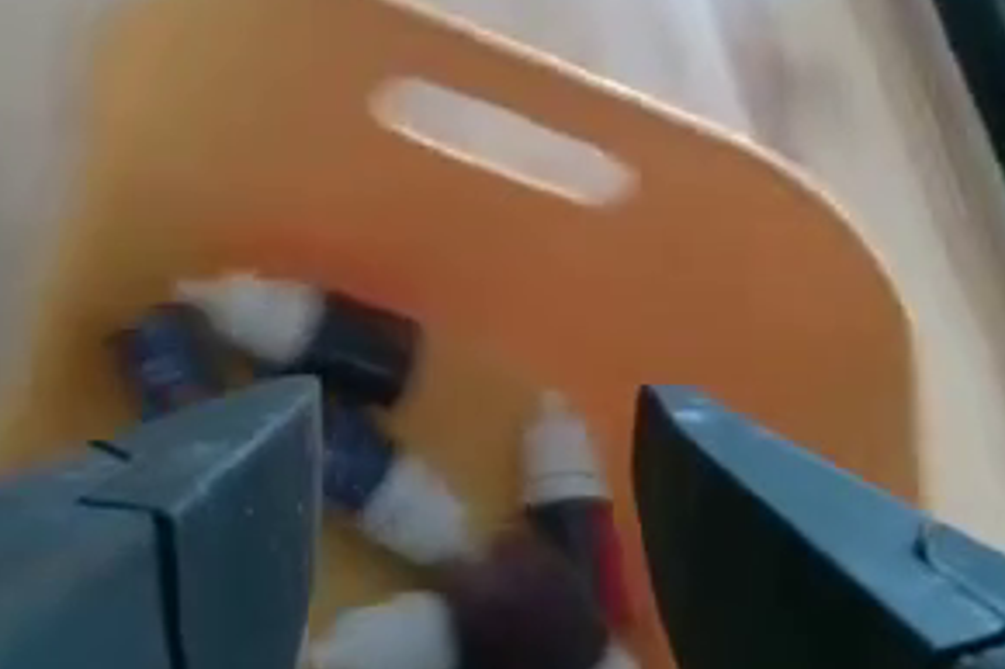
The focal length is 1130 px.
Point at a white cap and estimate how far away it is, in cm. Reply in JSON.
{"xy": [268, 313], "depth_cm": 22.2}
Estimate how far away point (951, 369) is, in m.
0.301
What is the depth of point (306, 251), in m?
0.228
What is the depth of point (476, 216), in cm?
21.5
